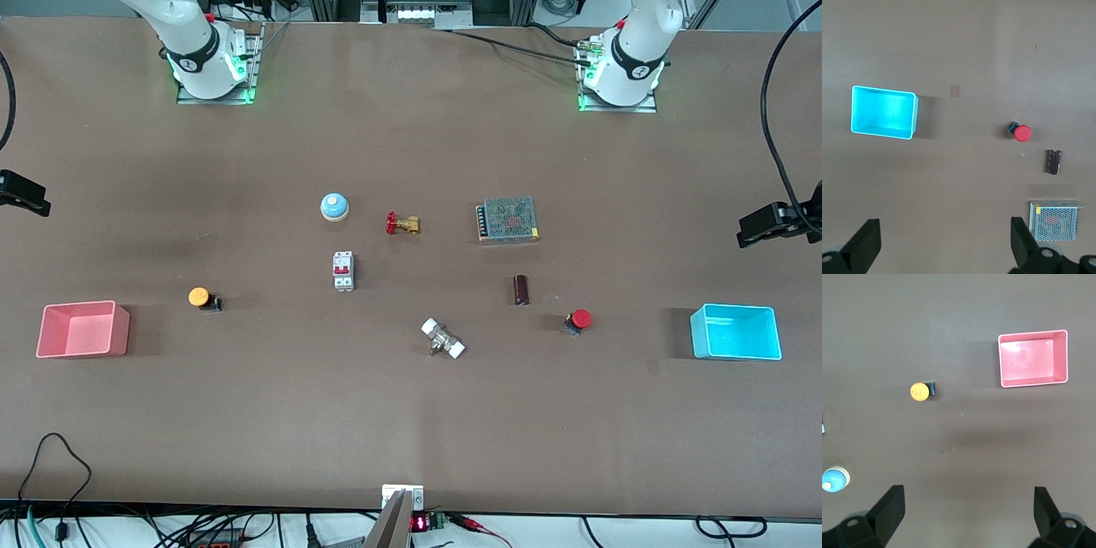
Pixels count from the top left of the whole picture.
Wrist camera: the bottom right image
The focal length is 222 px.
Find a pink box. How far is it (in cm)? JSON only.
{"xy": [1033, 358], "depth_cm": 53.0}
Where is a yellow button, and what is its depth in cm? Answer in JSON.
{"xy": [919, 391], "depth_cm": 46.4}
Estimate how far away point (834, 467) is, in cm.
56.9
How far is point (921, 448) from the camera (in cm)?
57.1
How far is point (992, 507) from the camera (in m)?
0.61
